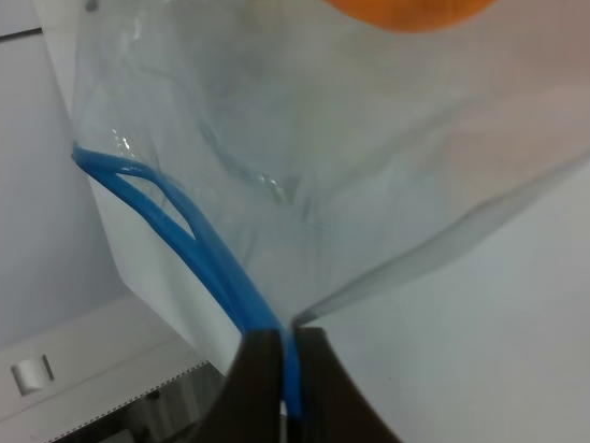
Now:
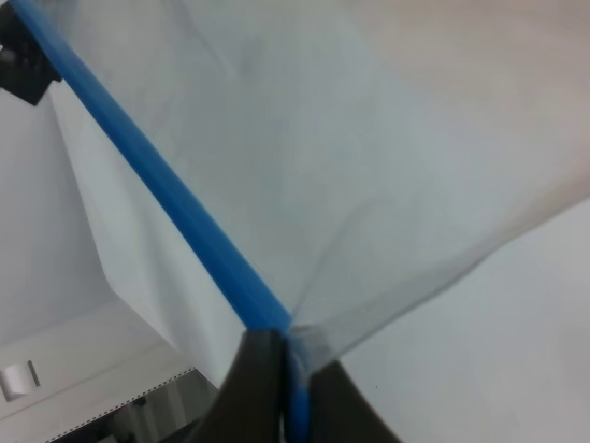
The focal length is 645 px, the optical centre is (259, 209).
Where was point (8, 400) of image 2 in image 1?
[22, 394]
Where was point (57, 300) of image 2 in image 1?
[70, 295]
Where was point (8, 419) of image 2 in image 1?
[23, 413]
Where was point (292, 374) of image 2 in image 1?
on the gripper
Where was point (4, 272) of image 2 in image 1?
[17, 267]
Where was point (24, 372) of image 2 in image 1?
[38, 366]
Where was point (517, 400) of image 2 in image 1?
[530, 392]
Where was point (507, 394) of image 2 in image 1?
[520, 385]
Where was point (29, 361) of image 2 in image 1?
[43, 356]
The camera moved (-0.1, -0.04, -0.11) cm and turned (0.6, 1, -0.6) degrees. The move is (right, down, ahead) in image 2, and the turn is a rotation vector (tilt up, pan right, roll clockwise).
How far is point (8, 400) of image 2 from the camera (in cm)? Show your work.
Same point in image 1: (22, 394)
Lens distortion: small
Corrected for the turn = (22, 394) rotated by (-0.6, -1, 0.6) degrees = (6, 400)
Parallax in x = 6 - 8 = -2 px, too small to triangulate
Depth by eye ≈ 106.0 cm
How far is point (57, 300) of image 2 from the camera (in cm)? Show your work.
Same point in image 1: (70, 295)
Lens distortion: small
Corrected for the turn = (70, 295) rotated by (-0.6, -1, 0.6) degrees = (56, 300)
Parallax in x = 56 - 57 = -1 px, too small to triangulate
Depth by eye ≈ 86.8 cm
